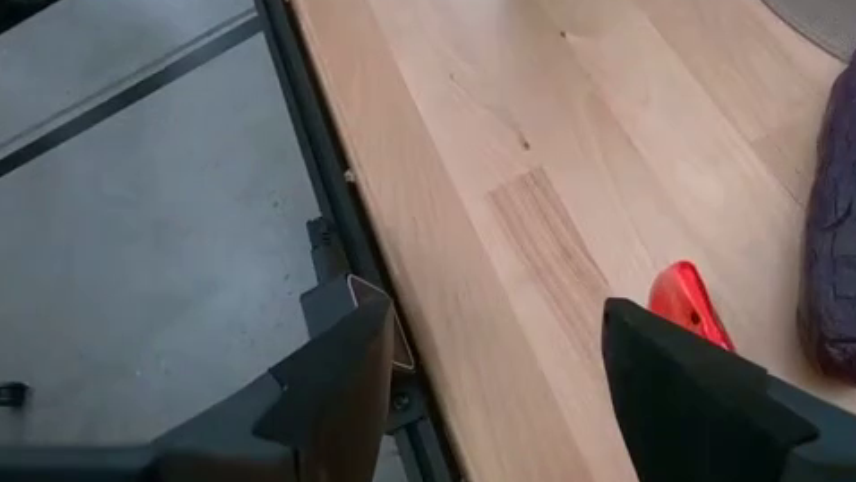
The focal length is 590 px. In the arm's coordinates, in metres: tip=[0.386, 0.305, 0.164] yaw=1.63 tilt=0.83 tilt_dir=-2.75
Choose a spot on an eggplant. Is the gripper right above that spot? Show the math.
Eggplant: at (851, 301)
Going straight down, the gripper lands at: (605, 415)
Gap right in the picture ≈ 0.098 m
Gap up in the picture ≈ 0.035 m
Picture right, in the arm's axes = (cos(yaw), sin(yaw)) = (cos(1.63), sin(1.63)) = (-0.059, 0.998)
Picture up, in the arm's axes = (-sin(yaw), cos(yaw)) = (-0.998, -0.059)
Move = gap right × picture right + gap up × picture up = 0.098 × (-0.059, 0.998) + 0.035 × (-0.998, -0.059) = (-0.041, 0.096) m
Goal = tip + move = (0.386, 0.305) + (-0.041, 0.096) = (0.345, 0.401) m
Distance to move = √((-0.041)² + 0.096²) = 0.104 m
Lined up (within 0.02 m)? 0.104 ≥ 0.02, so no
